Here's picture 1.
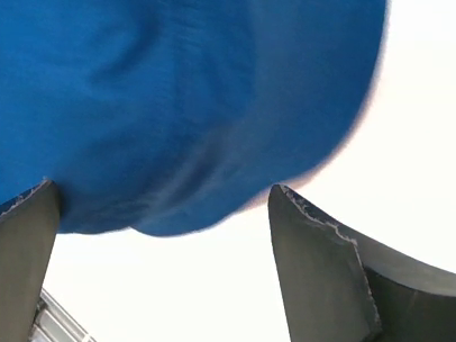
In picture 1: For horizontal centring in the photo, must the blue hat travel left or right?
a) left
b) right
b
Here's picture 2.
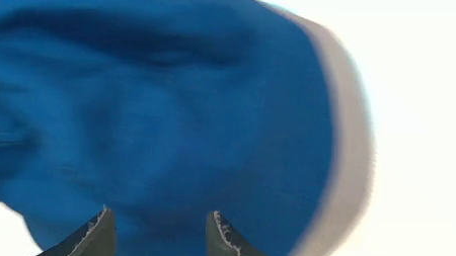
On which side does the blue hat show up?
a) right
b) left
b
